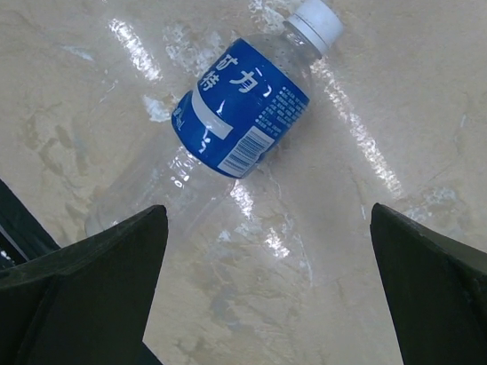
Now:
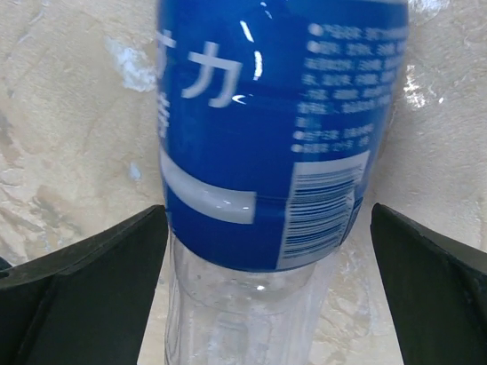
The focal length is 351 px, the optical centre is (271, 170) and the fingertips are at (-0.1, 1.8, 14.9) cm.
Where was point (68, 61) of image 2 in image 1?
[123, 109]
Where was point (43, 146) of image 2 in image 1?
[103, 159]
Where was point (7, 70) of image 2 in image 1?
[90, 117]
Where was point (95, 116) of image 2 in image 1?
[134, 138]
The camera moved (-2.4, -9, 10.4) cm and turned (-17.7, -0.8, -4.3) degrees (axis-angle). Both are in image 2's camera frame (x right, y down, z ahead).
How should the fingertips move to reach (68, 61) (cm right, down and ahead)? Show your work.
In image 1: (123, 109)
Lens distortion: small
Without the rotation = (123, 109) rotated by (17.7, 0.8, 4.3) degrees = (122, -25)
Parallax in y = -25 - 61 = -86 px
Pixels from centre = -25 - 170 = -195 px
Depth = (focal length * move down - pixels from centre * move ahead) / parallax = (351 * (-9) - (-195) * 10.4) / (-86) = (-3159 - (-2028)) / (-86) = -1131 / (-86) = 13.2 cm
Right of the camera = (x - centre x) * depth / focal length = (68 - 271) * 13.2 / 351 = -7.6 cm
Down from the camera = (y - centre y) * depth / focal length = (61 - 170) * 13.2 / 351 = -4.1 cm
From the fingertips = (right, down, depth) - fingertips = (-7.6, -4.1, 13.2) - (-0.1, 1.8, 14.9) = (-7.5, -5.9, -1.7) cm
Between the fingers? no
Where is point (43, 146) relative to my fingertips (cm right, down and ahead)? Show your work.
In image 1: (103, 159)
Lens distortion: small
Without the rotation = (103, 159) rotated by (17.7, 0.8, 4.3) degrees = (104, 33)
Parallax in y = 33 - 146 = -113 px
Pixels from centre = 33 - 170 = -137 px
Depth = (focal length * move down - pixels from centre * move ahead) / parallax = (351 * (-9) - (-137) * 10.4) / (-113) = (-3159 - (-1424.8)) / (-113) = -1734.2 / (-113) = 15.3 cm
Right of the camera = (x - centre x) * depth / focal length = (43 - 271) * 15.3 / 351 = -9.9 cm
Down from the camera = (y - centre y) * depth / focal length = (146 - 170) * 15.3 / 351 = -1.0 cm
From the fingertips = (right, down, depth) - fingertips = (-9.9, -1.0, 15.3) - (-0.1, 1.8, 14.9) = (-9.8, -2.8, 0.4) cm
Between the fingers? no
